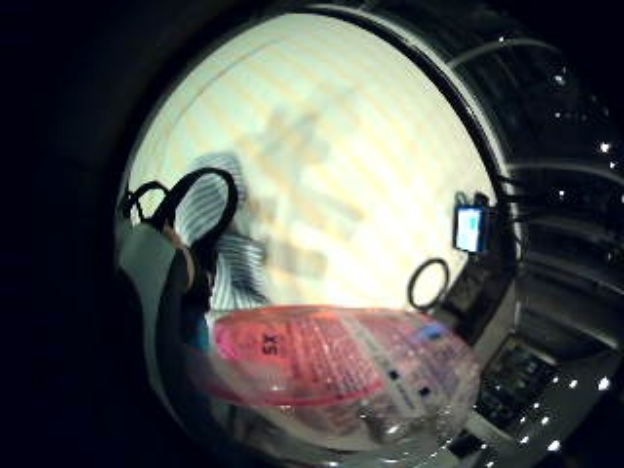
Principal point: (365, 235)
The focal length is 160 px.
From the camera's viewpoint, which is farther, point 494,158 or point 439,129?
point 494,158

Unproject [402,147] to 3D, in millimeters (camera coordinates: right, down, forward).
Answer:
(78, -188, 299)

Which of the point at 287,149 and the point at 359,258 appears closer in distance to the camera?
the point at 287,149

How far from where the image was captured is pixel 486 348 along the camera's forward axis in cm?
63.3

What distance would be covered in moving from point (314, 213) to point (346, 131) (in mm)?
167

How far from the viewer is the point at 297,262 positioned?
10.96 inches

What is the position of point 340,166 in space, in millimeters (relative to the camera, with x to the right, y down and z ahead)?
(-46, -125, 270)

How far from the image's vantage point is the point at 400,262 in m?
0.35

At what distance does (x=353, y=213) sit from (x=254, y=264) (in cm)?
20.6

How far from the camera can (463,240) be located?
0.36 m

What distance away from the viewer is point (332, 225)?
0.940ft

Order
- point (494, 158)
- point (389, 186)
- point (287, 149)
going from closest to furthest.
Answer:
point (287, 149)
point (389, 186)
point (494, 158)

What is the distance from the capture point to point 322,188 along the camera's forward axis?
0.27m

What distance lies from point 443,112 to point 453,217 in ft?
1.00

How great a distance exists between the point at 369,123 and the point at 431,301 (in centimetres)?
48.1

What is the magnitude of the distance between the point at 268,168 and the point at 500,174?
82.9cm

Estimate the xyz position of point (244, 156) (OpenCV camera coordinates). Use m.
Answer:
(-0.220, -0.144, 0.211)

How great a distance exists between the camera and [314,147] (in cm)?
24.9

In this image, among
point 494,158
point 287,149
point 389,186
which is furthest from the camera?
point 494,158

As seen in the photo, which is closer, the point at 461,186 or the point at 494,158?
the point at 461,186

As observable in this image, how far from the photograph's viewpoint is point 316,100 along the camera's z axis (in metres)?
0.23

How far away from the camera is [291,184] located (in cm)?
25.0

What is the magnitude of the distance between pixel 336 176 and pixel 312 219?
87mm
